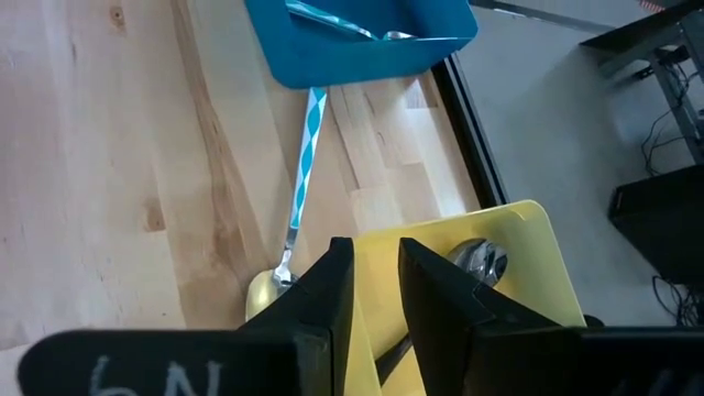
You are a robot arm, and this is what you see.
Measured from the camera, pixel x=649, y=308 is 1.88 m away.
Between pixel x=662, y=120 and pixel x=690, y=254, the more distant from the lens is pixel x=662, y=120.
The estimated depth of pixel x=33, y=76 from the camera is 0.21 m.
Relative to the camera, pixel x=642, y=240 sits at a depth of 1.93 m.
